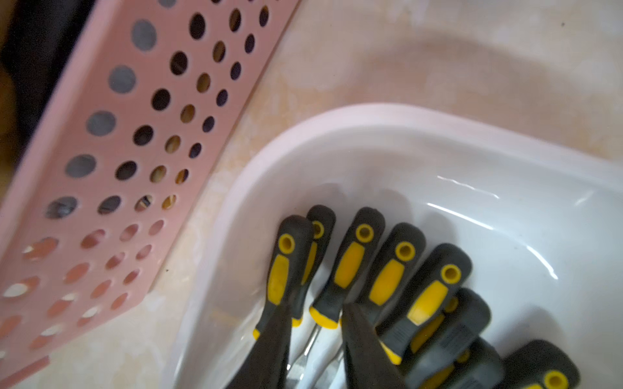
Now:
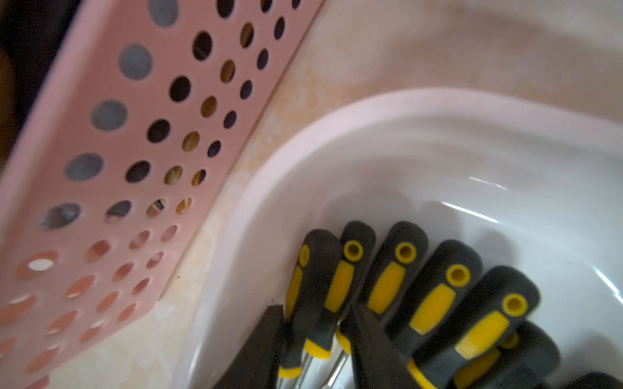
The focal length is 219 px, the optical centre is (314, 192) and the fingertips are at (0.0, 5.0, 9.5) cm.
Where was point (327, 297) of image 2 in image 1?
[303, 276]
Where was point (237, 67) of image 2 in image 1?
[211, 79]
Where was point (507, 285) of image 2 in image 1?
[445, 258]
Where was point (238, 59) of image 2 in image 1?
[212, 72]
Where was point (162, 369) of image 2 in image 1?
[154, 357]
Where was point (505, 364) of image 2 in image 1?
[447, 325]
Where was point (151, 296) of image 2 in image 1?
[141, 288]
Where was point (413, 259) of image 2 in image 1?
[371, 239]
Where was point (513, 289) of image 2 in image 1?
[449, 261]
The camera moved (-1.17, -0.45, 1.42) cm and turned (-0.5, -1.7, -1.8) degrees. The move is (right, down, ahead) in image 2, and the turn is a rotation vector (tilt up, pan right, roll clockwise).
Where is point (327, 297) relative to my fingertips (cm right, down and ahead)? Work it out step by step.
Same point in image 1: (303, 276)
Lens distortion: small
Corrected for the turn = (303, 276) rotated by (0.5, 1.7, 1.8) degrees = (307, 273)
Disparity in y = 273 - 297 = -24 px
Pixels from centre = 273 - 192 = 81 px
Depth = (focal length * move down - pixels from centre * move ahead) / disparity = (219 * (-0.45) - 81 * 1.42) / (-24) = (-98.55 - 115.02) / (-24) = -213.57 / (-24) = 8.9 cm
Right of the camera ≈ 0.5 cm
Down from the camera ≈ 4.0 cm
Offset = (right, down, depth) - fingertips = (0.5, 4.0, 8.9) - (0.0, 5.0, 9.5) = (0.5, -1.0, -0.6) cm
Between the fingers? maybe
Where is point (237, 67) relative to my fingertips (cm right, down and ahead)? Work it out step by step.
Same point in image 1: (211, 79)
Lens distortion: small
Corrected for the turn = (211, 79) rotated by (0.5, 1.7, 1.8) degrees = (222, 75)
Disparity in x = 222 - 237 = -15 px
Pixels from centre = 222 - 314 = -92 px
Depth = (focal length * move right - pixels from centre * move ahead) / disparity = (219 * (-1.17) - (-92) * 1.42) / (-15) = (-256.23 - (-130.64)) / (-15) = -125.59 / (-15) = 8.4 cm
Right of the camera ≈ -3.0 cm
Down from the camera ≈ -4.5 cm
Offset = (right, down, depth) - fingertips = (-3.0, -4.5, 8.4) - (0.0, 5.0, 9.5) = (-3.0, -9.5, -1.1) cm
Between the fingers? no
